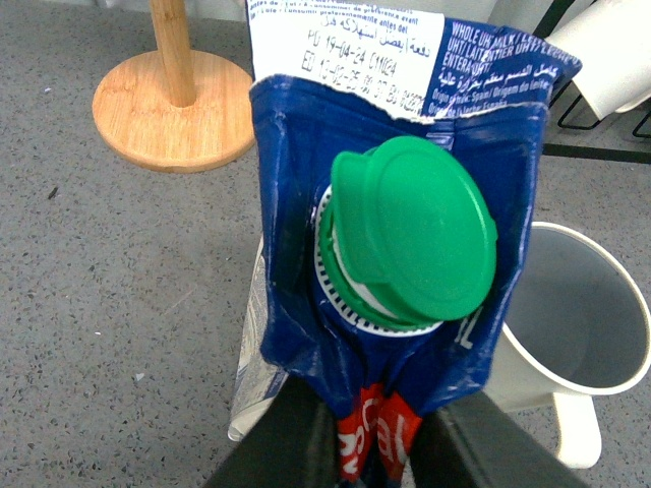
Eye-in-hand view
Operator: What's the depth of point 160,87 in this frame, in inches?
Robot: 12.7 inches.
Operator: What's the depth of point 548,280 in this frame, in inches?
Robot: 8.8 inches.
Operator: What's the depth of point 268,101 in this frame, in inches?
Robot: 2.5 inches.
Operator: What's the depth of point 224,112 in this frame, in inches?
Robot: 12.6 inches.
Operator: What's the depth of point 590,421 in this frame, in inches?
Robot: 6.3 inches.
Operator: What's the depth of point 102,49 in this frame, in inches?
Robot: 13.8 inches.
